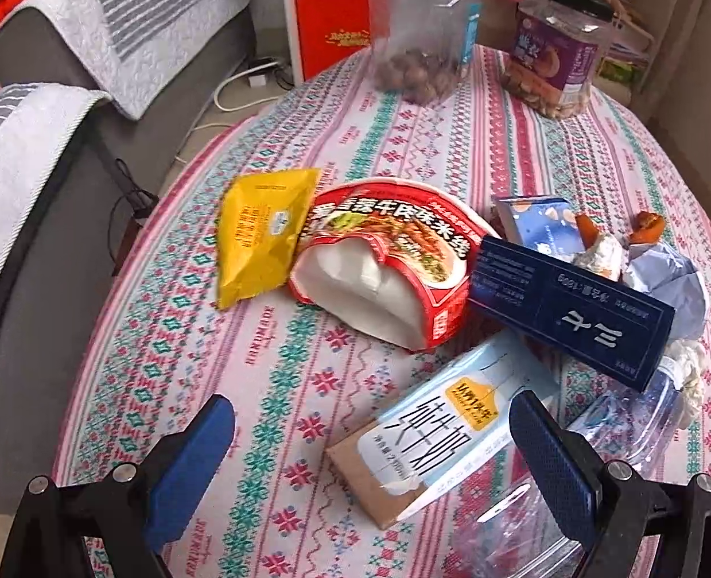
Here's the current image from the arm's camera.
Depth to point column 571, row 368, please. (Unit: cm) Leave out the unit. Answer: 20.3
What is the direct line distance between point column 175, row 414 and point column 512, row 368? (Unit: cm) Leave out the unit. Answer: 20.5
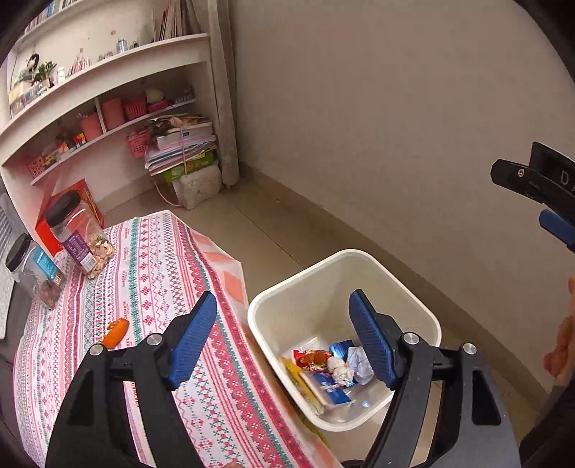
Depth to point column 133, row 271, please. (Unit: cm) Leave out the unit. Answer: 34.0
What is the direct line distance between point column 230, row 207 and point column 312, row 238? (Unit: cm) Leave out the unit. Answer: 38.9
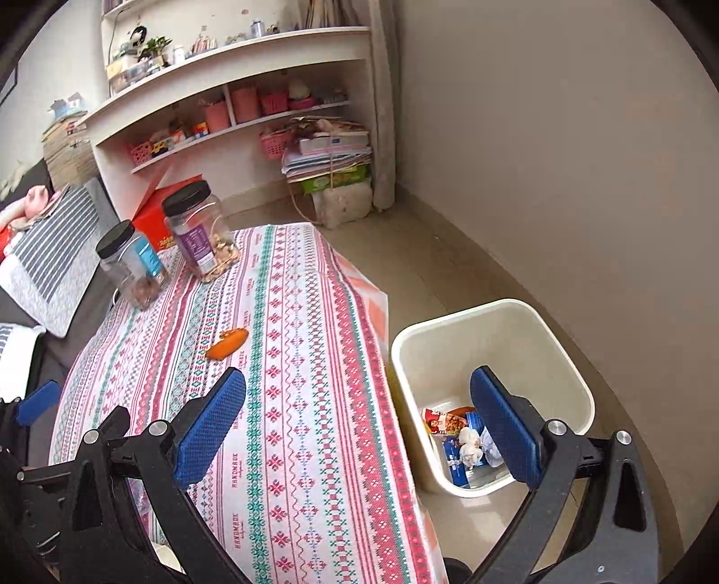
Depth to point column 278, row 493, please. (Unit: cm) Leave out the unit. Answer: 21.7
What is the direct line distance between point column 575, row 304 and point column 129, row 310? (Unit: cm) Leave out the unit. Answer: 97.4
